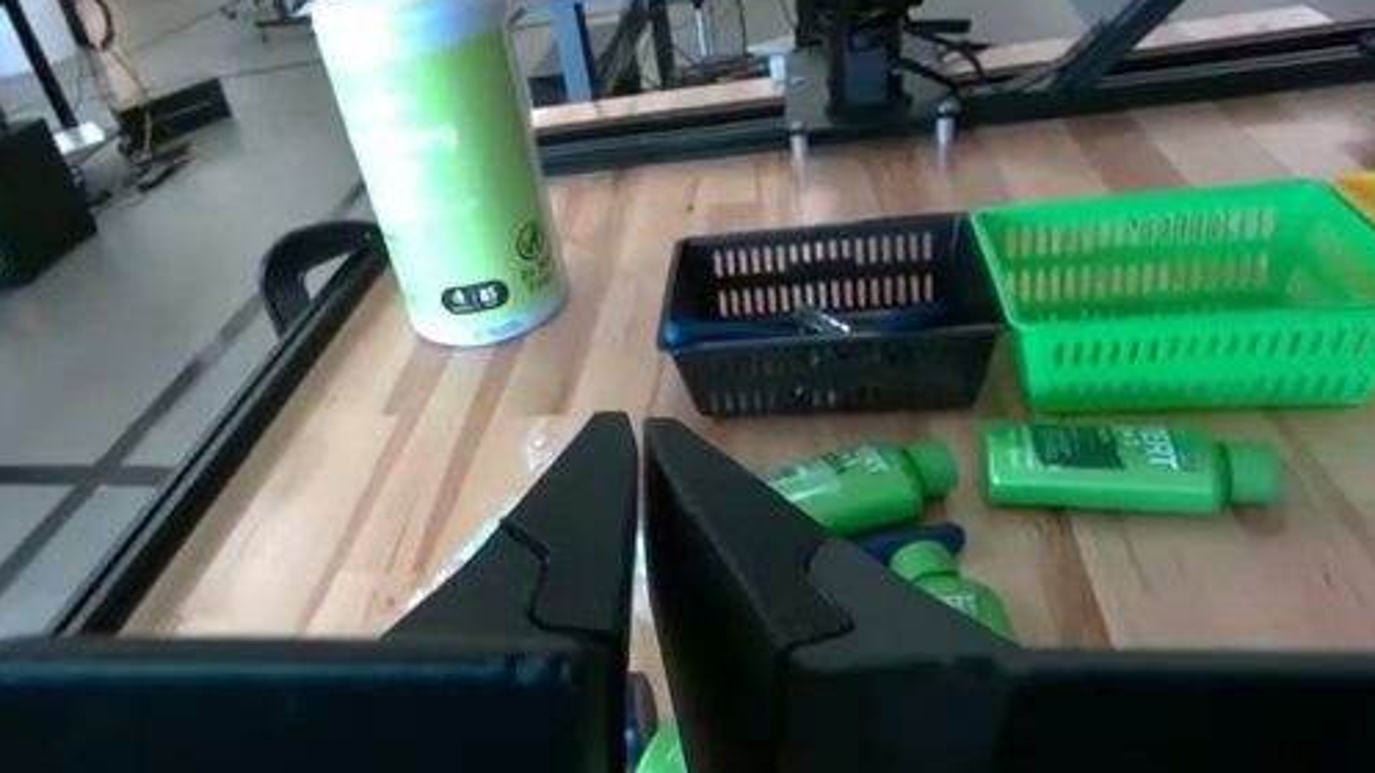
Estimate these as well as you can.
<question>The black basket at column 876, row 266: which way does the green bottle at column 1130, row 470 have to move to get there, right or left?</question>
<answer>Left.</answer>
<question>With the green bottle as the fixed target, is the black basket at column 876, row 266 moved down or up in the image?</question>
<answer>Down.</answer>
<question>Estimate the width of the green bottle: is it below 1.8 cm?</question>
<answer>No.</answer>
